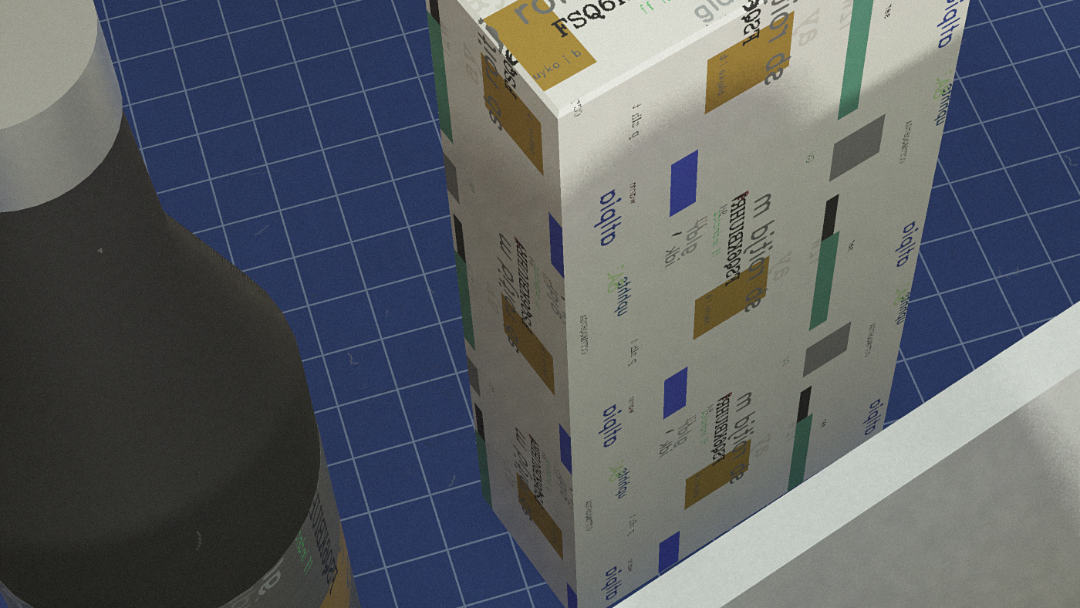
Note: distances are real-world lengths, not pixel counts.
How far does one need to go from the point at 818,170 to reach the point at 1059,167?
17.1cm

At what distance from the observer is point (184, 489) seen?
34.7 cm

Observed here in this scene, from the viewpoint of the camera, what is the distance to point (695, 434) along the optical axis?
0.454 metres

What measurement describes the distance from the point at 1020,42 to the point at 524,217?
23.6 cm

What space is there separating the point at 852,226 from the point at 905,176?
0.52 inches

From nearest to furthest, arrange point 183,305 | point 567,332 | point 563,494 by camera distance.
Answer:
point 183,305
point 567,332
point 563,494

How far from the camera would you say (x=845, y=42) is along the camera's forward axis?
0.371 meters

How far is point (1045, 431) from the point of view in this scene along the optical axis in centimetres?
34.2

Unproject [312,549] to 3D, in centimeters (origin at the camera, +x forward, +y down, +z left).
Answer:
(39.0, 4.2, 3.8)

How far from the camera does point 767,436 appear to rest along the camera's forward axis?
0.477m

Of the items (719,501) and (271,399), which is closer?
(271,399)

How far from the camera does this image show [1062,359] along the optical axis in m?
0.330

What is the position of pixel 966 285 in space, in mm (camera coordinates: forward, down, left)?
(535, -4, -99)

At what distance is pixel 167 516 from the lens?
34.8 cm

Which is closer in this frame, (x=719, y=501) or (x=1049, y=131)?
(x=719, y=501)

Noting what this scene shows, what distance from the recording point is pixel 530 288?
0.394 m

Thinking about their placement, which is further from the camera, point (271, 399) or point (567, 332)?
point (567, 332)

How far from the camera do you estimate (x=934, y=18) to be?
1.257ft

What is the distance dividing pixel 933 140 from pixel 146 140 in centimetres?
22.2

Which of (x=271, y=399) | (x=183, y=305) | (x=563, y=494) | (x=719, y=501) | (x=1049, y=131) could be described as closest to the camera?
(x=183, y=305)

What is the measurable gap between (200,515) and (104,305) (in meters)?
0.046

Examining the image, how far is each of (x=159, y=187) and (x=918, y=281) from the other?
182 millimetres

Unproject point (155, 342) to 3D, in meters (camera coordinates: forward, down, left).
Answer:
(0.331, 0.006, 0.055)
